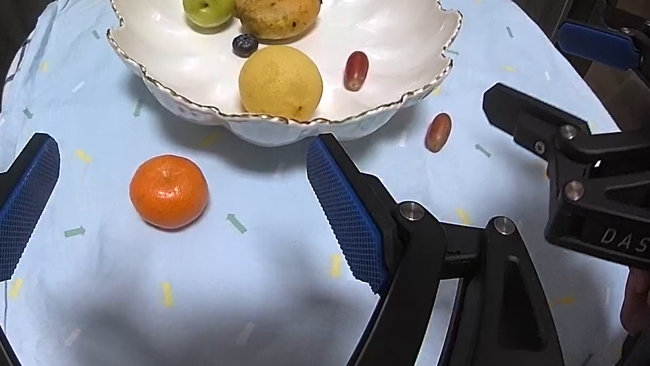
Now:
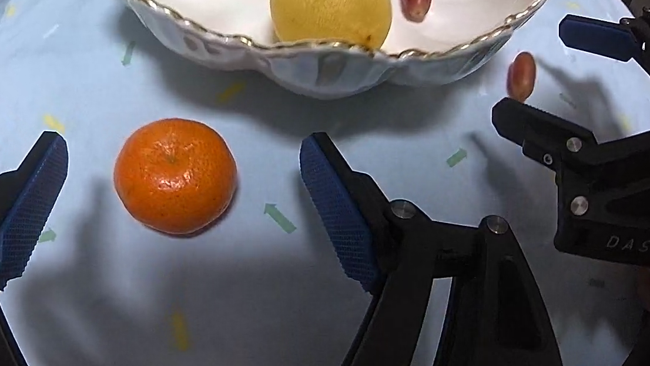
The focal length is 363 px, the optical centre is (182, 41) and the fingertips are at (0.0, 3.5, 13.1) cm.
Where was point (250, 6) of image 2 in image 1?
[227, 77]
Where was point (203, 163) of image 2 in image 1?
[187, 183]
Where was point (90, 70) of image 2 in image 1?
[109, 119]
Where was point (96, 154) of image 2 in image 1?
[114, 178]
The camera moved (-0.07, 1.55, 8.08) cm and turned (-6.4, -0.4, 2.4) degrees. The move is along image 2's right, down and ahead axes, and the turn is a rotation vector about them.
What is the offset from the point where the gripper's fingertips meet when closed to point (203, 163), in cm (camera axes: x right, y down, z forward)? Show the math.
Match in image 1: (187, 183)
Lens distortion: too large to triangulate
Depth by eye ≈ 12.0 cm
Right of the camera ≈ 0.7 cm
Down from the camera ≈ 4.2 cm
Offset = (right, down, depth) − fingertips = (0.7, 4.2, 12.0) − (0.0, 3.5, 13.1) = (0.7, 0.7, -1.1) cm
Would the fingertips close on that exact spot? yes
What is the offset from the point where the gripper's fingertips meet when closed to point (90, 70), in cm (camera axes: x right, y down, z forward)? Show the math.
Match in image 1: (109, 119)
Lens distortion: small
Without the rotation = (109, 119) rotated by (6.4, 0.4, -2.4) degrees = (115, 80)
Parallax in x = 115 − 90 = 25 px
Pixels from centre = 115 − 182 = -67 px
Depth = (focal length × move right − pixels from centre × move ahead) ÷ parallax = (363 × (-0.07) − (-67) × 8.08) ÷ 25 = (-25.41 − (-541.36)) ÷ 25 = 515.95 ÷ 25 = 20.6 cm
Right of the camera = (x − centre x) × depth ÷ focal length = (90 − 182) × 20.6 ÷ 363 = -5.2 cm
Down from the camera = (y − centre y) × depth ÷ focal length = (70 − 41) × 20.6 ÷ 363 = 1.6 cm
Offset = (right, down, depth) − fingertips = (-5.2, 1.6, 20.6) − (0.0, 3.5, 13.1) = (-5.2, -1.9, 7.5) cm
Would the fingertips close on that exact spot? no
